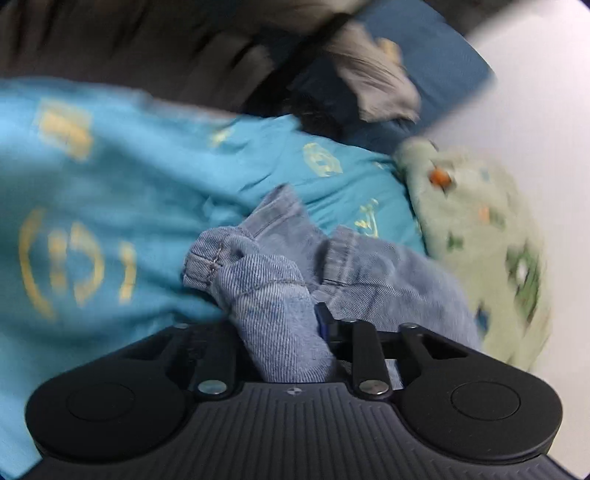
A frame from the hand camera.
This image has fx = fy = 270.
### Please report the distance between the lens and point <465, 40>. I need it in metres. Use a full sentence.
Point <465, 40> appears at a camera distance of 0.799 m.

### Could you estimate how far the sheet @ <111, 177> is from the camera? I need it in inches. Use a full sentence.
From the lens, the sheet @ <111, 177> is about 6.0 in away.

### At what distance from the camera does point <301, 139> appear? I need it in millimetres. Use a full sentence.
The camera sees point <301, 139> at a depth of 372 mm.

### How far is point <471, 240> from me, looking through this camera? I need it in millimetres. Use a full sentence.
In this image, the depth of point <471, 240> is roughly 454 mm.

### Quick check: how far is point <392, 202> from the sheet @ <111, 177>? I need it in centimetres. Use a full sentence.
The distance separating point <392, 202> and the sheet @ <111, 177> is roughly 43.7 cm.

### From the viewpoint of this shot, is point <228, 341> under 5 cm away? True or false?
false

